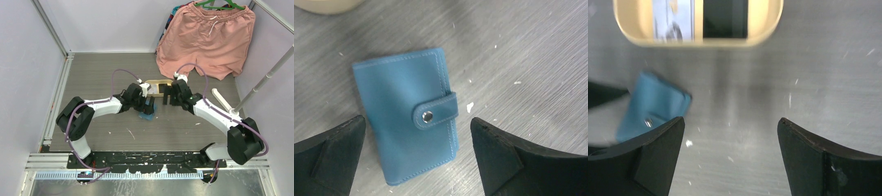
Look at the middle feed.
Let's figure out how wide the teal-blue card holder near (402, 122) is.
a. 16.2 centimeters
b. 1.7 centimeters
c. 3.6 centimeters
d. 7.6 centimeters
d
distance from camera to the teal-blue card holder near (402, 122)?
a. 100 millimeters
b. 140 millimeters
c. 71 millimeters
b
